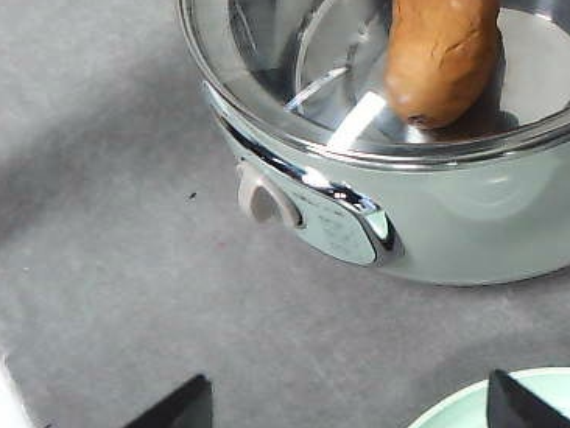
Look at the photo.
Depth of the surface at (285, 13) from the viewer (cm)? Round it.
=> 40
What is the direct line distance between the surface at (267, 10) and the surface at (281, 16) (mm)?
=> 15
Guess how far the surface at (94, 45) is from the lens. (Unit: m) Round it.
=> 0.54
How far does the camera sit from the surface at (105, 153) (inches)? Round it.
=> 19
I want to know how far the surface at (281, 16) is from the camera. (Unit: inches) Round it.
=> 16
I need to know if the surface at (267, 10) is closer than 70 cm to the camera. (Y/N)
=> Y
